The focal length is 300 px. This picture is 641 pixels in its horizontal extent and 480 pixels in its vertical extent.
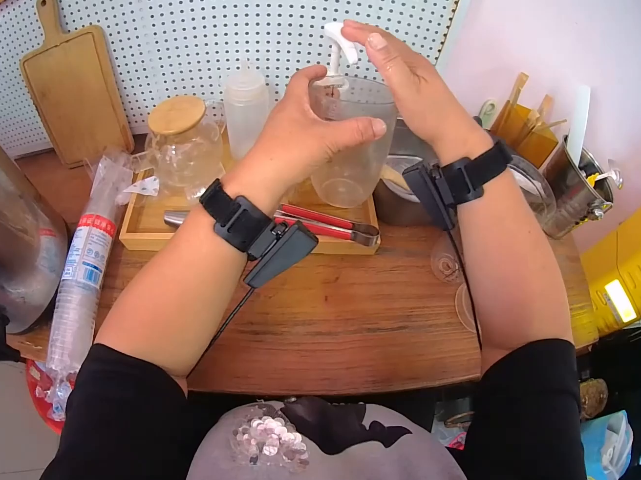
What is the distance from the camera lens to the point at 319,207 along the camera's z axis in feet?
1.481

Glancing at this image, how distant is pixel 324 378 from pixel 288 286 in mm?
134

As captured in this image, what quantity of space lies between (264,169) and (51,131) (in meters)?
0.520

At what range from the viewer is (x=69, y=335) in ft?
0.881

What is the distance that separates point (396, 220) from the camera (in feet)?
1.561

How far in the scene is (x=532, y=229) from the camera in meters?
0.209

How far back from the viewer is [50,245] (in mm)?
308

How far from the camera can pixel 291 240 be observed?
25.0cm

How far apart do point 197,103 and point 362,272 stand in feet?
1.151

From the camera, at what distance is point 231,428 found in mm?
203

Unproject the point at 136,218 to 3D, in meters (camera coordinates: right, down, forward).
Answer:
(-0.285, -0.037, 0.405)

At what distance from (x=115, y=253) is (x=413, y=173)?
417mm

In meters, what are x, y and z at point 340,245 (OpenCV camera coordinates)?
(0.028, 0.008, 0.420)

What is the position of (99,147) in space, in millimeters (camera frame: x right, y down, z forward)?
(-410, -183, 437)

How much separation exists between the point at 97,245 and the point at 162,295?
23.2 centimetres

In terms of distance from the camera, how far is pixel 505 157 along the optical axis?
217 millimetres

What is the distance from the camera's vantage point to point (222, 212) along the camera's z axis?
21.8cm

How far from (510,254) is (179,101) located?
18.03 inches
